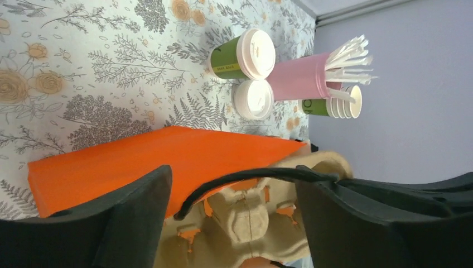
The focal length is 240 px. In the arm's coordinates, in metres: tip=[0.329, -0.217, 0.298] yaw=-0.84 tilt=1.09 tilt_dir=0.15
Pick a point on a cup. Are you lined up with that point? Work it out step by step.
Cup: pixel (242, 58)
Where the gripper would land if it went straight down: (96, 144)
Error right in the image ≈ 0.194 m
Error up in the image ≈ 0.140 m
Image right, in the arm's axes = (cos(yaw), sin(yaw)) = (cos(-0.84), sin(-0.84)) = (0.667, -0.745)
Image up, in the arm's axes = (-sin(yaw), cos(yaw)) = (0.745, 0.667)
Move = error right × image right + error up × image up = 0.194 × (0.667, -0.745) + 0.140 × (0.745, 0.667) = (0.234, -0.051) m
Goal = tip + move = (0.329, -0.217) + (0.234, -0.051) = (0.563, -0.268) m
Length of the move = √(0.234² + (-0.051)²) = 0.239 m
Lined up (within 0.02 m)? 0.239 ≥ 0.02, so no
